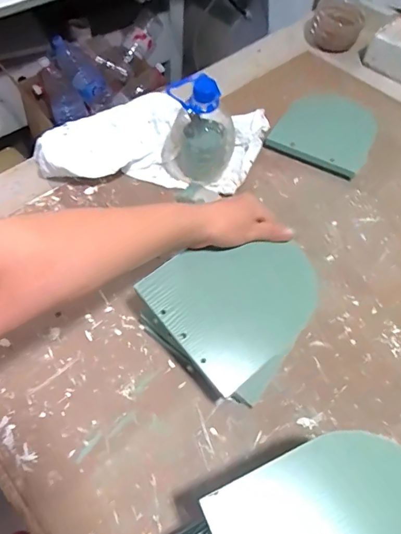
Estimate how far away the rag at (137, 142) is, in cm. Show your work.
Endpoints: (41, 135), (257, 155)
Real size ≈ 32.8 cm
Size in pixels = sqrt((257 - 41)^2 + (155 - 135)^2) = 217 px
Focal length ≈ 410 px
Distance = focal length * real size / size in pixels = 410 * 32.8 / 217 = 62.0 cm
